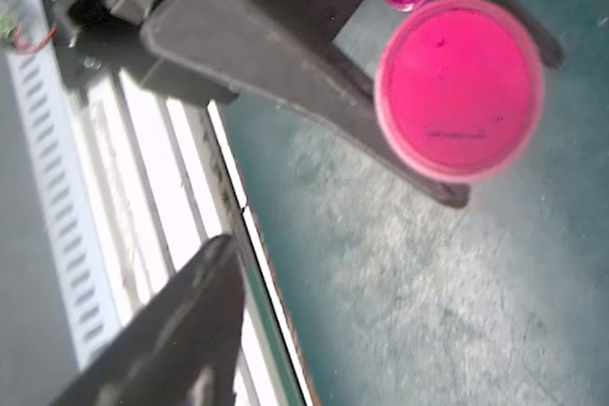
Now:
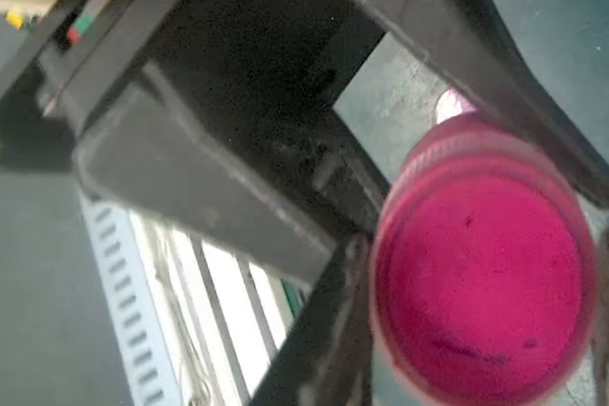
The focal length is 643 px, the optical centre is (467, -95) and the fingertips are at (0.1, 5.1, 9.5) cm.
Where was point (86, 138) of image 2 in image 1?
[152, 17]
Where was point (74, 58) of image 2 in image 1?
out of view
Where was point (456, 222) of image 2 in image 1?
[437, 46]
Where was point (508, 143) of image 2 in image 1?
[476, 1]
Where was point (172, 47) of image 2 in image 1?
out of view
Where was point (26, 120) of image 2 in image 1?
[96, 17]
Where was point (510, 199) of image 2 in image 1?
[477, 25]
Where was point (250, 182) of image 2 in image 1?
[284, 40]
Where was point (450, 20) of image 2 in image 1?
out of view
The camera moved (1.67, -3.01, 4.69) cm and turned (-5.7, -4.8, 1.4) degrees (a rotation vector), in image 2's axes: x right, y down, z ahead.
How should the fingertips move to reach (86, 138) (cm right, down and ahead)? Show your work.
Match in image 1: (152, 17)
Lens distortion: small
Corrected for the turn = (152, 17) rotated by (5.7, 4.8, -1.4) degrees = (222, -44)
Parallax in y = -44 − 138 = -182 px
Pixels from centre = -44 − (-95) = 51 px
Depth = (focal length × move down − pixels from centre × move ahead) / parallax = (643 × (-3.01) − 51 × 4.69) / (-182) = (-1935.43 − 239.19) / (-182) = -2174.62 / (-182) = 11.9 cm
Right of the camera ≈ -7.1 cm
Down from the camera ≈ 4.1 cm
From the fingertips = (right, down, depth) − fingertips = (-7.1, 4.1, 11.9) − (0.1, 5.1, 9.5) = (-7.2, -1.0, 2.4) cm
Would the fingertips close on that exact spot? no
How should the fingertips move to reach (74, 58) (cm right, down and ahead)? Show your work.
Match in image 1: out of view, so can't triangulate
Depth ≈ 12.2 cm
Right of the camera ≈ -7.5 cm
Down from the camera ≈ 2.7 cm
From the fingertips = (right, down, depth) − fingertips = (-7.5, 2.7, 12.2) − (0.1, 5.1, 9.5) = (-7.6, -2.4, 2.7) cm
Would the fingertips close on that exact spot? no
